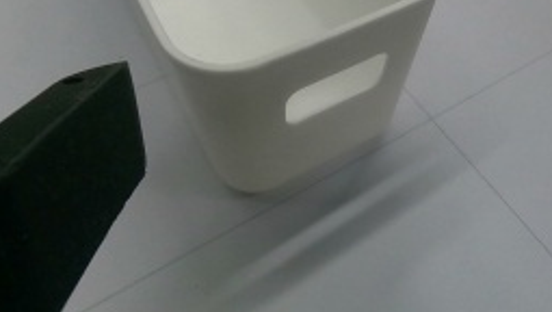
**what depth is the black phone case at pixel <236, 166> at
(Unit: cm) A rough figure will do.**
I can't spot any black phone case.

**Is there a white bin in this image?**
Yes

**Can you tell how far pixel <252, 176> is from the camera, in cm? A rough figure will do.**
I'd estimate 19 cm.

